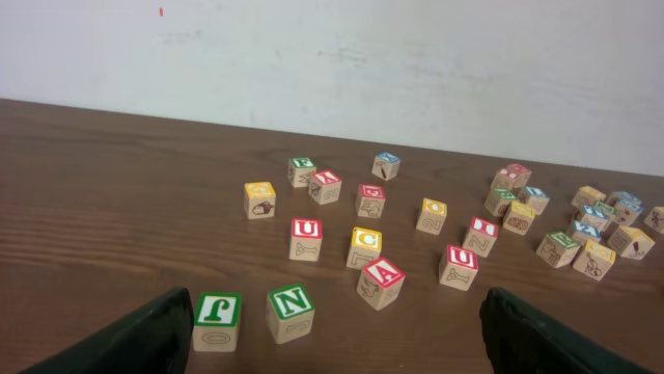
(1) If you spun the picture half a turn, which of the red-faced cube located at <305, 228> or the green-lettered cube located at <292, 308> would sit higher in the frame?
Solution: The green-lettered cube
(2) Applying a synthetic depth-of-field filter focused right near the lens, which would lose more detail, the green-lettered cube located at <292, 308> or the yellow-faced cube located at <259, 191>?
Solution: The yellow-faced cube
